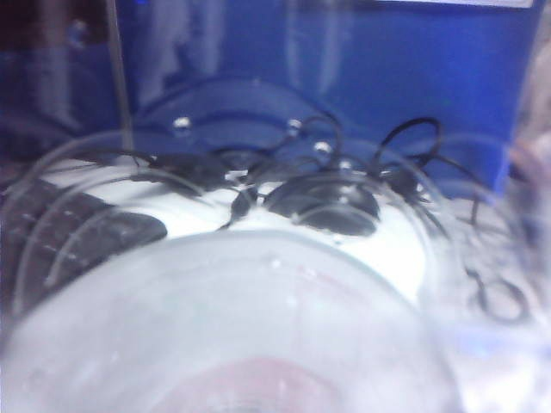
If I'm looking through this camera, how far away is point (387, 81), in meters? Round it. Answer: roughly 0.51 meters
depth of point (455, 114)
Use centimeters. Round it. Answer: roughly 51 centimeters
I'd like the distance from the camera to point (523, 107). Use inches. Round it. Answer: roughly 19 inches
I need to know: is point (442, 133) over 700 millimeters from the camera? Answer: no
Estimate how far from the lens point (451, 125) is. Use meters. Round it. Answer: roughly 0.51 meters
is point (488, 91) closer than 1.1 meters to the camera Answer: yes
